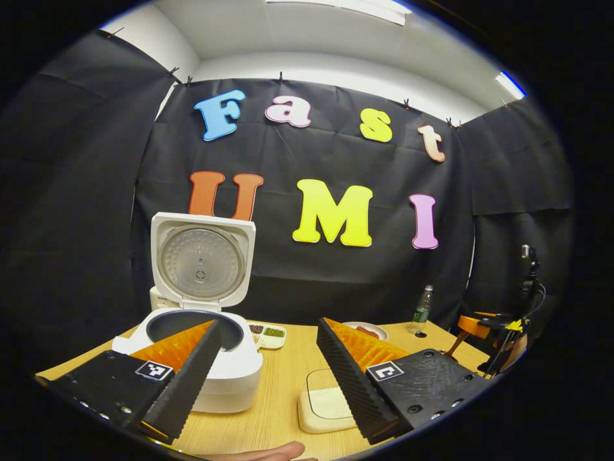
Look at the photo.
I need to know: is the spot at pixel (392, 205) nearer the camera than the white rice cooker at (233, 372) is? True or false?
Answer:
false
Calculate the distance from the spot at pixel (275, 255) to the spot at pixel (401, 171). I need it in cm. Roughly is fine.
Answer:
77 cm
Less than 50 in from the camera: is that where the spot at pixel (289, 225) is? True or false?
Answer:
true
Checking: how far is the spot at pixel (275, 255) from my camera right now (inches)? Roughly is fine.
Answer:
33 in
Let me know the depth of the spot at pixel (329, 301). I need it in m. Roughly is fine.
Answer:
0.85 m
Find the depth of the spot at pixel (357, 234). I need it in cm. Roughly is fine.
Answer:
90 cm
